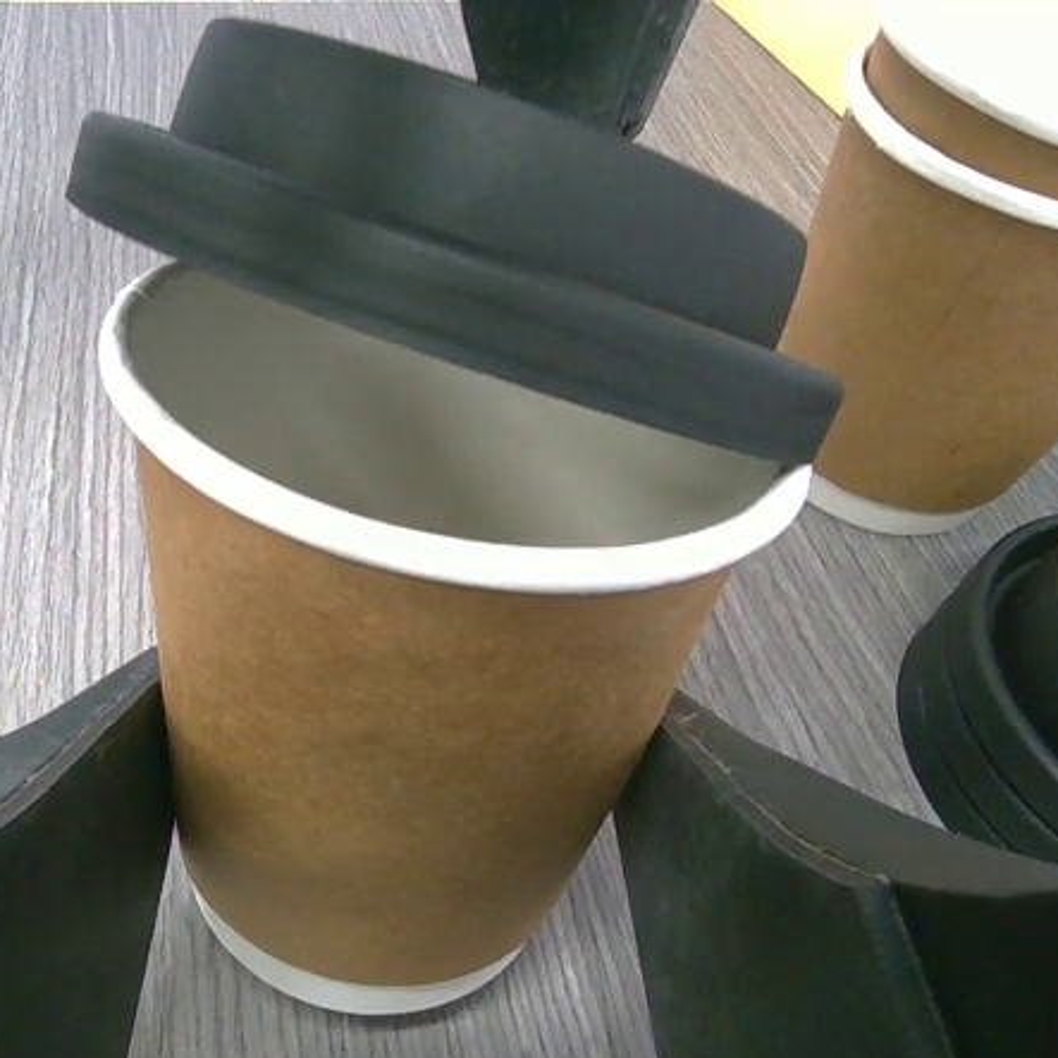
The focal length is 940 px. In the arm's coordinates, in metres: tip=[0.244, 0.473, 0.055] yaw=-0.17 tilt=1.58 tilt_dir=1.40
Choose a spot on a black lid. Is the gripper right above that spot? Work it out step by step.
Black lid: pixel (562, 335)
Where the gripper would land: (392, 684)
Gap right in the picture ≈ 0.006 m
Gap up in the picture ≈ -0.027 m (measured parallel to the ground, though from here the point appears above the landing spot)
Picture right, in the arm's axes = (cos(yaw), sin(yaw)) = (cos(-0.17), sin(-0.17)) = (0.986, -0.169)
Picture up, in the arm's axes = (-sin(yaw), cos(yaw)) = (0.169, 0.986)
Move = gap right * picture right + gap up * picture up = 0.006 * (0.986, -0.169) + (-0.027) * (0.169, 0.986) = (0.001, -0.028) m
Goal = tip + move = (0.244, 0.473) + (0.001, -0.028) = (0.245, 0.445) m
Length of the move = sqrt(0.001^2 + (-0.028)^2) = 0.028 m
Lined up (within 0.02 m)? 0.028 >= 0.02, so no
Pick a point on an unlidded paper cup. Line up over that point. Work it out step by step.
Unlidded paper cup: pixel (987, 287)
Where the gripper would land: (392, 684)
Gap right in the picture ≈ 0.106 m
Gap up in the picture ≈ 0.068 m
Picture right, in the arm's axes = (cos(yaw), sin(yaw)) = (cos(-0.17), sin(-0.17)) = (0.986, -0.169)
Picture up, in the arm's axes = (-sin(yaw), cos(yaw)) = (0.169, 0.986)
Move = gap right * picture right + gap up * picture up = 0.106 * (0.986, -0.169) + 0.068 * (0.169, 0.986) = (0.116, 0.049) m
Goal = tip + move = (0.244, 0.473) + (0.116, 0.049) = (0.360, 0.522) m
Length of the move = sqrt(0.116^2 + 0.049^2) = 0.126 m
Lined up to begin with (within 0.02 m)? 0.126 >= 0.02, so no
